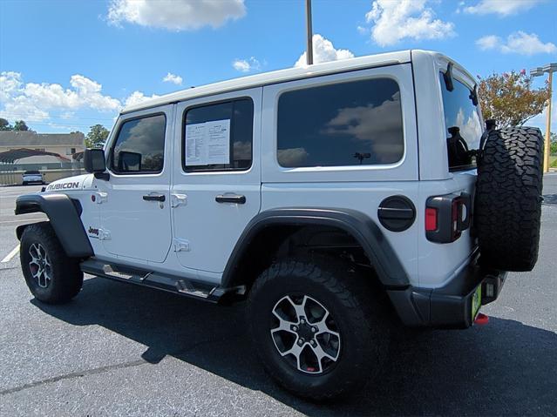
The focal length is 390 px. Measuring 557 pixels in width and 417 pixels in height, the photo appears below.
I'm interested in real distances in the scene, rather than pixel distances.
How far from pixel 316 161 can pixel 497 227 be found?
3.71 feet

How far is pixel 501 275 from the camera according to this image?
2697 mm

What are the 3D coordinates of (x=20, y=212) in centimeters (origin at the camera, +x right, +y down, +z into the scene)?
(-277, 5, 422)

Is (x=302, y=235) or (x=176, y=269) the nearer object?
(x=302, y=235)

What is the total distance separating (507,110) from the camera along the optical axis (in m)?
13.0

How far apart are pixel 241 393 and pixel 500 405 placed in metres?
1.61

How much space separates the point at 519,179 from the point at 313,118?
126 cm

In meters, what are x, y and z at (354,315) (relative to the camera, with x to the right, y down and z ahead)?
(0.43, 0.60, 2.22)

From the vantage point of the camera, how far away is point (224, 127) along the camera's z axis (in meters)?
2.90

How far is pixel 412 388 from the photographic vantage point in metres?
2.59

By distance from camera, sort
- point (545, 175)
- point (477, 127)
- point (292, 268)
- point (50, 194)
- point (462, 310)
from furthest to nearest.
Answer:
point (545, 175), point (50, 194), point (477, 127), point (292, 268), point (462, 310)

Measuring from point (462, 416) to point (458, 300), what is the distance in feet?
2.59

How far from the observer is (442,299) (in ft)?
6.80

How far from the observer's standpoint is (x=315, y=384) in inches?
93.7

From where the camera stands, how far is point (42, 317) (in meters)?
3.92

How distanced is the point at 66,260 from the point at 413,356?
11.3ft

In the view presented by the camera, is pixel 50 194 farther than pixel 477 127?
Yes

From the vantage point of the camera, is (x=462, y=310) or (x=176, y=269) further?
(x=176, y=269)

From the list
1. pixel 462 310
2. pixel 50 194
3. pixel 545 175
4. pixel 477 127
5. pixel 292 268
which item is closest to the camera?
pixel 462 310

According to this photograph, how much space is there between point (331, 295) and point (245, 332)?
1.51m

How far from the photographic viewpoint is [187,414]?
7.81 feet

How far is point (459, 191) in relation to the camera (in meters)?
2.24

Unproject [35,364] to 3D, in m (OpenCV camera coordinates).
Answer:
(-1.85, 1.19, 2.99)
